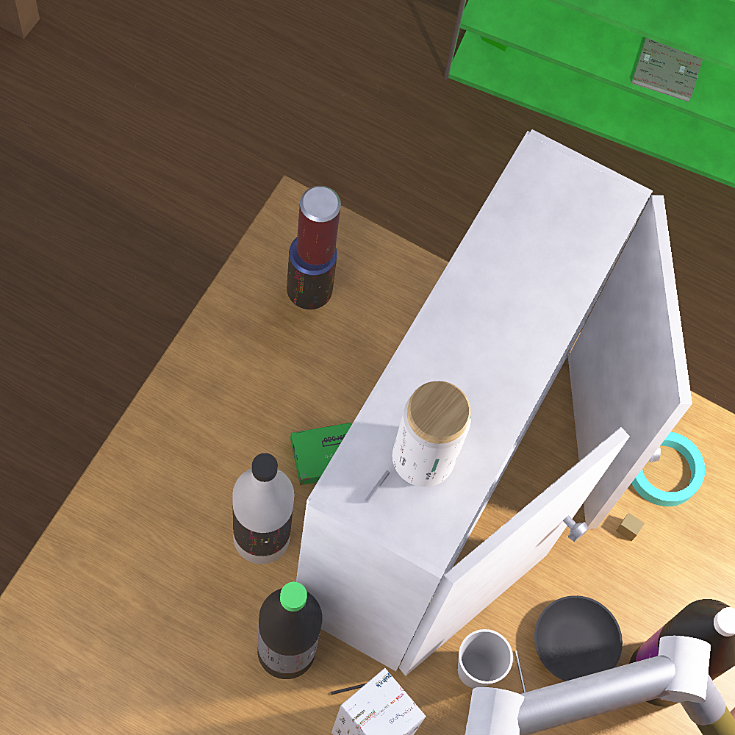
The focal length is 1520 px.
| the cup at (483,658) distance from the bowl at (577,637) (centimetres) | 13 |
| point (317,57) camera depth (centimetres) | 319 |
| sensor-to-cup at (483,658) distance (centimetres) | 200 |
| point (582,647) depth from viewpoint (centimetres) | 202 |
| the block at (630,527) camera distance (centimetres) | 206 |
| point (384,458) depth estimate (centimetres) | 159 |
